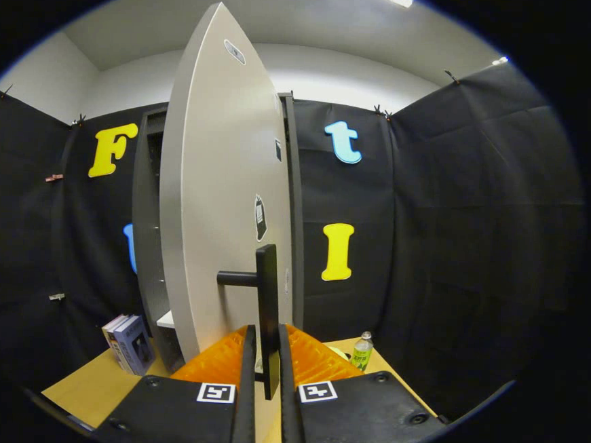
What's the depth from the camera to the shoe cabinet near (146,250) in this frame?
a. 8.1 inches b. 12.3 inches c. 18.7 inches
c.
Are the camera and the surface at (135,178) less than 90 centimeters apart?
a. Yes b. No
a.
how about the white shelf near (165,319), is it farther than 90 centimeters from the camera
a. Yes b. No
b.
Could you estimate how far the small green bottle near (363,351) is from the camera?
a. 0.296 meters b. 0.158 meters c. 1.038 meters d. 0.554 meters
d.
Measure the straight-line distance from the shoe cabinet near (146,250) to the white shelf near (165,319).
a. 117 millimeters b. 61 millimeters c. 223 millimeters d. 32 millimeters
c.
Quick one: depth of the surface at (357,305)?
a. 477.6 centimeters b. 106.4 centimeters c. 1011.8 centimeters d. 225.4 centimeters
b.
